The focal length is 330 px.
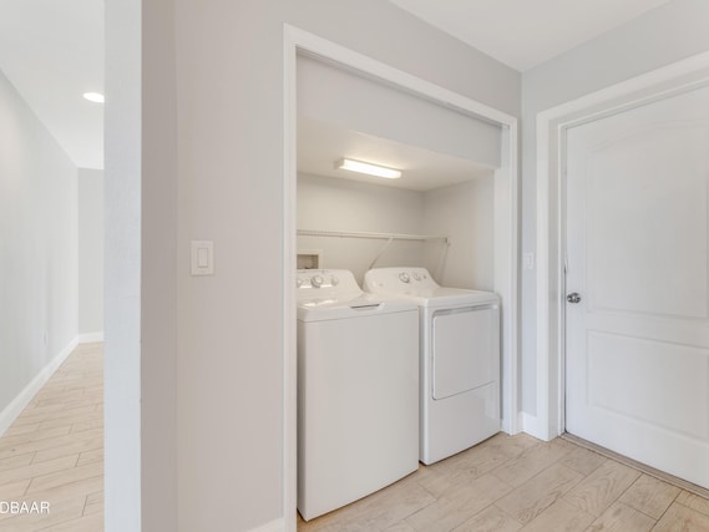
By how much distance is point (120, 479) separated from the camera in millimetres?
904

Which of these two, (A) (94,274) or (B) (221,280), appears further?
(A) (94,274)

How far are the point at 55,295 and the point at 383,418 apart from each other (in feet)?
13.0

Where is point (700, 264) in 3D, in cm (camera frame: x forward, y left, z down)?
(166, -172, -1)

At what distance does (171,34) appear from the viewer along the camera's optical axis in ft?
3.54

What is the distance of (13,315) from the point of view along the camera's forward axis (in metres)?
2.38

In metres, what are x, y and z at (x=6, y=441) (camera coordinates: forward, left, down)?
(2.04, 2.24, 1.13)

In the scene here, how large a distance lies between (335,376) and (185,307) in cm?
71

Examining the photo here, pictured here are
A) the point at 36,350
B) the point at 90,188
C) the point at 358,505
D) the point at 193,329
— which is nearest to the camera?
the point at 193,329

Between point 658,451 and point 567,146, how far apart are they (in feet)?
6.00

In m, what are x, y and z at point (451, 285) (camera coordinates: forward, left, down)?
(2.69, -0.79, 0.16)

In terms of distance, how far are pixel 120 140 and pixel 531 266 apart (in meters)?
2.24

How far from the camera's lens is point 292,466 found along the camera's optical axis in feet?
4.31

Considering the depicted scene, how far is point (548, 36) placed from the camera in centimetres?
191

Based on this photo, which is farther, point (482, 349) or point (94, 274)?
point (94, 274)

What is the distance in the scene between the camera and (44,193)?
3.08m

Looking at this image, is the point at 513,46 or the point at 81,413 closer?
the point at 513,46

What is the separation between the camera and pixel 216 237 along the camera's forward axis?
118 cm

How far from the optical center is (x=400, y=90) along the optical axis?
172cm

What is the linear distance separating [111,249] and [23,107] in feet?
9.53

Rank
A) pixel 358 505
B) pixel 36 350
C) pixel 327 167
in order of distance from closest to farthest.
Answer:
pixel 358 505 < pixel 327 167 < pixel 36 350

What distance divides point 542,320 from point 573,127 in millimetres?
1252

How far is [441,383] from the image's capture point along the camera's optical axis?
183 centimetres
